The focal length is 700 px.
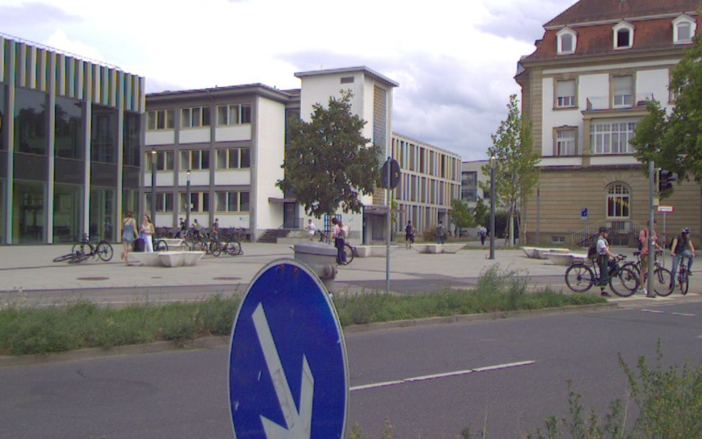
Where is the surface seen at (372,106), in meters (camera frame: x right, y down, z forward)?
(1.76, -8.68, 56.33)

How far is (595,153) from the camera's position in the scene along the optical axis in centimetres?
5409

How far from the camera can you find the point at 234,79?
5220 centimetres

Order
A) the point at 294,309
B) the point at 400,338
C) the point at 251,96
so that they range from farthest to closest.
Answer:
the point at 251,96 → the point at 294,309 → the point at 400,338

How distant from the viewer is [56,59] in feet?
125

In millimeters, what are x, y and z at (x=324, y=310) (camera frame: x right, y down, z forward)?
(-424, 1388, 11200)

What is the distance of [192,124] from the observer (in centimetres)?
5490

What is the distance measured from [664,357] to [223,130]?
47983 millimetres

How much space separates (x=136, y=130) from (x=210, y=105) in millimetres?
7562

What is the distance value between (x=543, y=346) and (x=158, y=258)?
611 inches

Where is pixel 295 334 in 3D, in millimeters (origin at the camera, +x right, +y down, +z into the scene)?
(-814, 1623, 10311)

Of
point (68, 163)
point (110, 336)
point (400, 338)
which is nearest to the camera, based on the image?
point (110, 336)

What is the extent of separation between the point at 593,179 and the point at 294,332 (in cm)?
4795

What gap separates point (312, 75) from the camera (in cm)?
5467

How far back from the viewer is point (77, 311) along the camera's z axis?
29.8ft

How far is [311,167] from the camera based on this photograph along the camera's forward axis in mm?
25490

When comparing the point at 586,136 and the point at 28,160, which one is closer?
the point at 28,160

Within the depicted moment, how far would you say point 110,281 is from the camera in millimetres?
15918

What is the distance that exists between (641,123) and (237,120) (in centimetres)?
2844

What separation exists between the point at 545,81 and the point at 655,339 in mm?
52394

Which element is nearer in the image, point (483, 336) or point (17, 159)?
point (483, 336)

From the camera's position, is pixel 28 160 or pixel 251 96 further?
pixel 251 96

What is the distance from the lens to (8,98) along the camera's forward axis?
35134 millimetres
